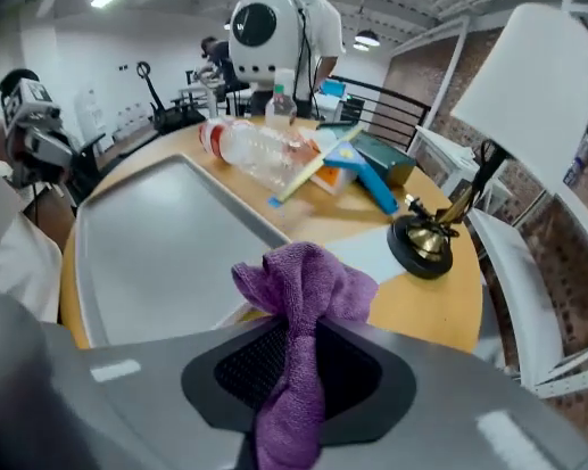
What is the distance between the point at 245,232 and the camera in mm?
238

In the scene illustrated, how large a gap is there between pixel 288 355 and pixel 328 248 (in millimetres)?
173

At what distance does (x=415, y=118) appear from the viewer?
190.7 centimetres

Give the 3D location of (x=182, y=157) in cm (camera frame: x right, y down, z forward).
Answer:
(-25.6, -17.5, 33.7)

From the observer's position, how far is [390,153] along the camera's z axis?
1.154ft

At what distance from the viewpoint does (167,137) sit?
1.597 ft

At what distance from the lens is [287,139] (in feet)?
0.913

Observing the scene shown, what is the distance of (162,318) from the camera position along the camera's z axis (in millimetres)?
155

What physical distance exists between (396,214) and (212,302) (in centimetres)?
35.6

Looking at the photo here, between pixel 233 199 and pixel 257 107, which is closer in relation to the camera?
pixel 233 199

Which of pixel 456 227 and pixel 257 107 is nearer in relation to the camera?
pixel 456 227

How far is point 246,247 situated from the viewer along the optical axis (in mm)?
223

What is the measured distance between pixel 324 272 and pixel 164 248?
223 millimetres

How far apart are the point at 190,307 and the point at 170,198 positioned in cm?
20.6

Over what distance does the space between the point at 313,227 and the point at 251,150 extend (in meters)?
0.184

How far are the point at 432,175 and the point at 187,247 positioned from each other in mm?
2727

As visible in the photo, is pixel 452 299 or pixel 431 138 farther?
pixel 431 138

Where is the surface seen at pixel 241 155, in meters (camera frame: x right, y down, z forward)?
(-0.105, -0.157, 0.315)

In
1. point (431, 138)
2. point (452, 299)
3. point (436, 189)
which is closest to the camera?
point (452, 299)

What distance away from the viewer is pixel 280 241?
0.218 metres

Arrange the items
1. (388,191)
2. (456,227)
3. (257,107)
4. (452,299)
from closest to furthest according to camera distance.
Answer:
1. (452,299)
2. (388,191)
3. (456,227)
4. (257,107)

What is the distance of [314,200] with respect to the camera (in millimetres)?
319

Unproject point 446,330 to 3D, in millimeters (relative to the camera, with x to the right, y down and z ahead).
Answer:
(219, 141, 176)
